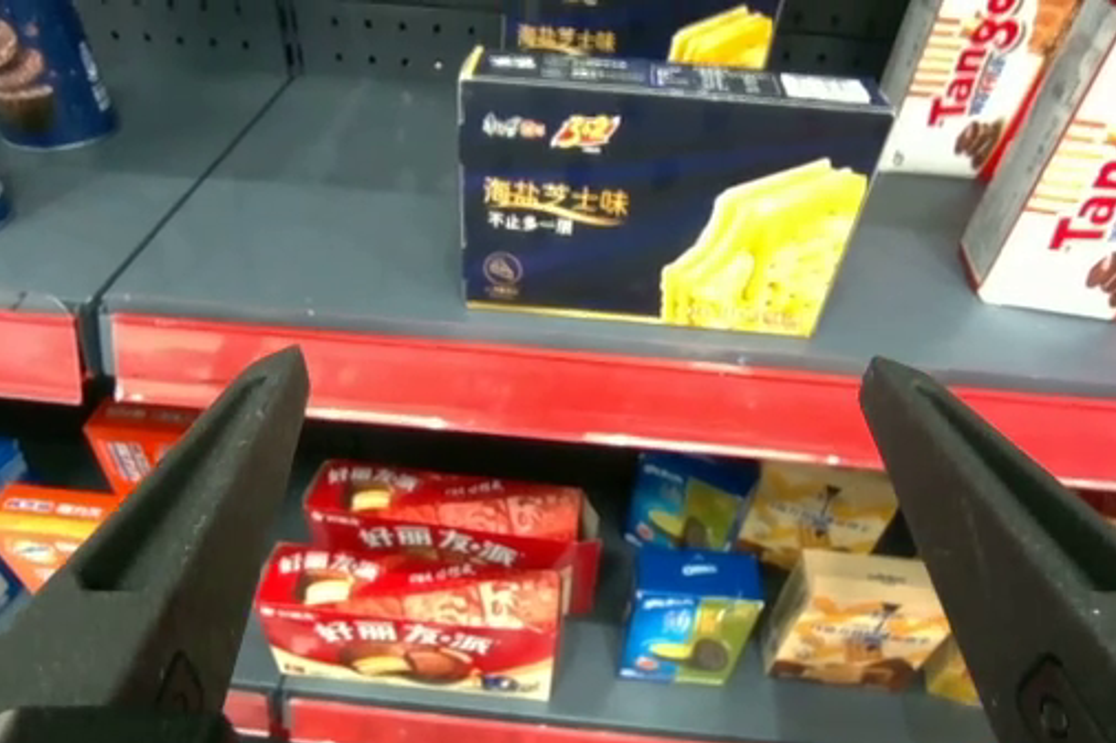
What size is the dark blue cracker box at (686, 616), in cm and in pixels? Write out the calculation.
Real size ~ 8.3 cm
Opposite edges: (629, 611), (754, 622)
Size in pixels = sqrt((754 - 629)**2 + (622 - 611)**2) = 125 px
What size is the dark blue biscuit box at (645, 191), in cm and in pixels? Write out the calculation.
Real size ~ 13.7 cm
Opposite edges: (465, 175), (858, 210)
Size in pixels = sqrt((858 - 465)**2 + (210 - 175)**2) = 395 px
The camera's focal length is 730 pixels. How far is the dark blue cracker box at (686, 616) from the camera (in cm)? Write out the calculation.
Depth = focal length * real size / size in pixels = 730 * 8.3 / 125 = 48.5 cm
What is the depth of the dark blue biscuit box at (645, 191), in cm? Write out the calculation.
Depth = focal length * real size / size in pixels = 730 * 13.7 / 395 = 25.3 cm
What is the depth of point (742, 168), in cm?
24.3
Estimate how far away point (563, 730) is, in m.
0.526
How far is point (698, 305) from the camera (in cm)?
28.0
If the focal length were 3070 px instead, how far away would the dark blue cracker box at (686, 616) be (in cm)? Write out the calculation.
Depth = focal length * real size / size in pixels = 3070 * 8.3 / 125 = 203.8 cm
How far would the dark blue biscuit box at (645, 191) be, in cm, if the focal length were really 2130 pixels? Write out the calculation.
Depth = focal length * real size / size in pixels = 2130 * 13.7 / 395 = 73.9 cm
